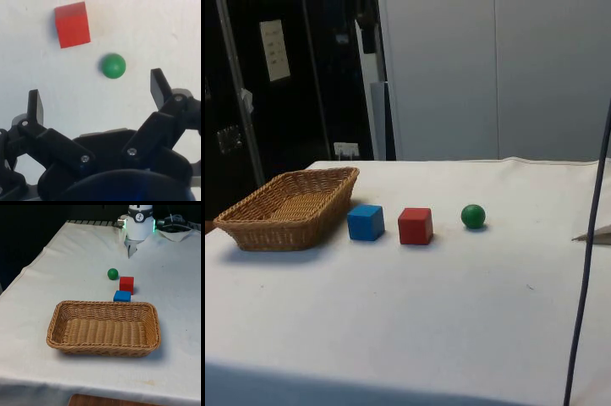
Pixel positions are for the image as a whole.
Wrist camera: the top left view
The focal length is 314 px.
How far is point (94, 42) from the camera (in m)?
0.558
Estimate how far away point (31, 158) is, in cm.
76.0
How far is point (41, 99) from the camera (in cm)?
64.1
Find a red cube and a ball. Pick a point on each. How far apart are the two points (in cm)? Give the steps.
Red cube: at (72, 24), depth ≈ 48.4 cm
Ball: at (114, 66), depth ≈ 54.9 cm
Difference across the image ≈ 9.2 cm
Depth difference = 54.9 - 48.4 = 6.5 cm
Straight-line distance = sqrt(difference across the image^2 + depth difference^2) = sqrt(9.2^2 + 6.5^2) = 11.3 cm
